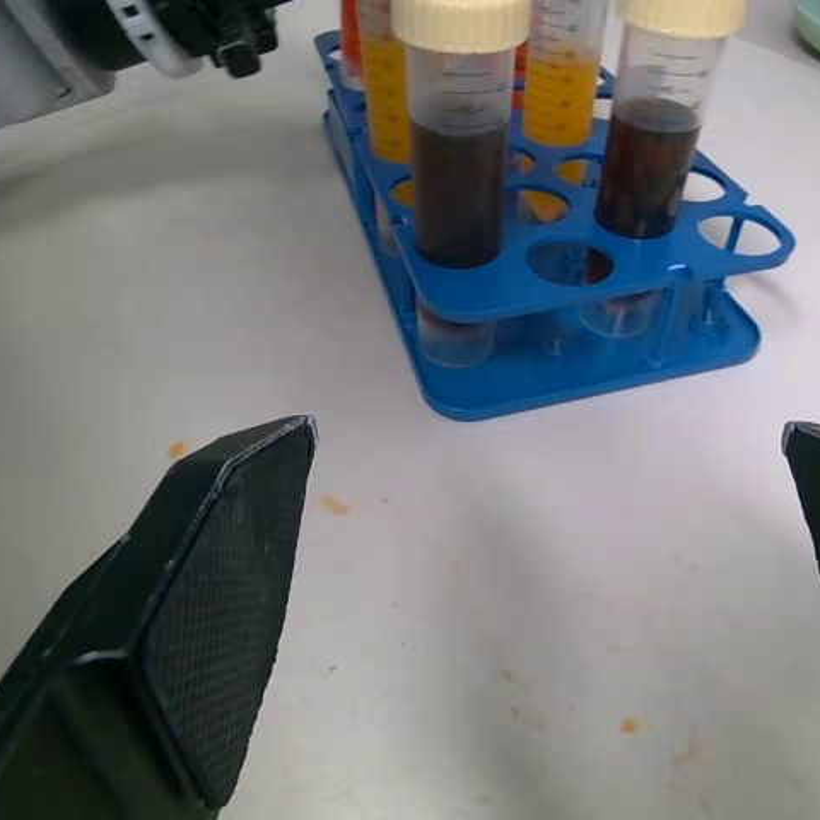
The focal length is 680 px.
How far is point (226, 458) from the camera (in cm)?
7.7
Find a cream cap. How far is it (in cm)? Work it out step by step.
Pixel: (456, 26)
Opposite edges: (393, 26), (528, 26)
Apparent span = 528 - 393 = 135 px
Real span: about 3.3 cm
Distance from the camera = focal length * real span / apparent span = 680 * 3.3 / 135 = 16.6 cm
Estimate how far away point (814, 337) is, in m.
0.26
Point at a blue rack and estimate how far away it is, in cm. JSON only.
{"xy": [549, 359], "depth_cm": 23.2}
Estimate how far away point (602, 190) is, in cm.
21.6
